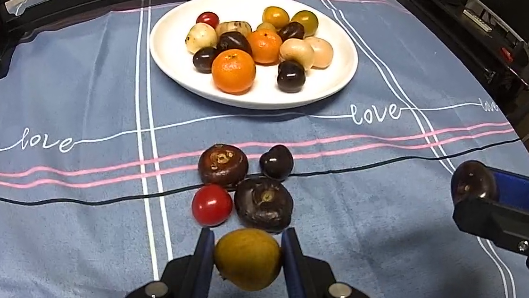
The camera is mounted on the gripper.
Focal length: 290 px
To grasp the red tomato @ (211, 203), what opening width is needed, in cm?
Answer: 3.2 centimetres
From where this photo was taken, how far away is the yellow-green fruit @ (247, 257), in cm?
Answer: 10.8 centimetres
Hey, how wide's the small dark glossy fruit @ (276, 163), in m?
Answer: 0.030 metres
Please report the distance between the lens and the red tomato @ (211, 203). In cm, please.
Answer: 21.3 centimetres
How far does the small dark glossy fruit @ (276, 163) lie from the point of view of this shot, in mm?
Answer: 243 millimetres
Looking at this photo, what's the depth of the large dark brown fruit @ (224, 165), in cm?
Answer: 23.4 centimetres
